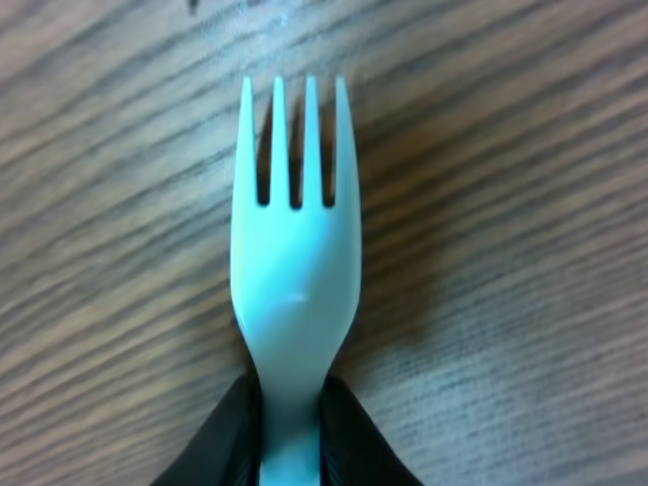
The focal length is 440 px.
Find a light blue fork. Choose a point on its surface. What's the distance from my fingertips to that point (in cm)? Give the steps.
Where the fingertips would meet: at (282, 402), depth ≈ 9.5 cm
Light blue fork: at (294, 245), depth ≈ 8.4 cm
Ahead = object depth - fingertip depth = 8.4 - 9.5 = -1.1 cm
Right of the fingertips ≈ 0.2 cm
Down from the fingertips ≈ -3.4 cm
Distance = √(ahead² + right² + down²) = √((-1.1)² + 0.2² + (-3.4)²) = 3.6 cm
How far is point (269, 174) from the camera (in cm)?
8.6
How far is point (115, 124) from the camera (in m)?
0.09
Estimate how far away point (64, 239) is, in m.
0.10
